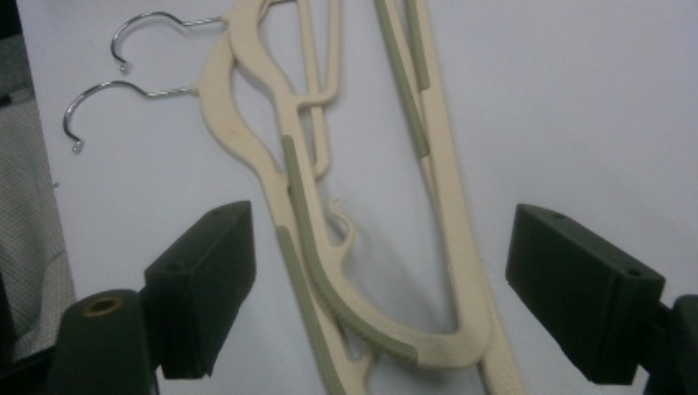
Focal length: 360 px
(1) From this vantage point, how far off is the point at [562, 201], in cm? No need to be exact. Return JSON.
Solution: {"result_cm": 16}
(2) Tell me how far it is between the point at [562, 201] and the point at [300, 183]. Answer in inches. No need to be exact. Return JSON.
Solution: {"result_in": 5}
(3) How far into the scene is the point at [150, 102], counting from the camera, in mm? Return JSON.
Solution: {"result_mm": 210}
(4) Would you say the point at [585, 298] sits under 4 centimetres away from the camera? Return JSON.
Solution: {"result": false}
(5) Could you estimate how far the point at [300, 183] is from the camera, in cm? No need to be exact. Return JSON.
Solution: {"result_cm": 17}
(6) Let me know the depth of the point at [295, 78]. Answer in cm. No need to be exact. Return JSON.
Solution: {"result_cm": 21}
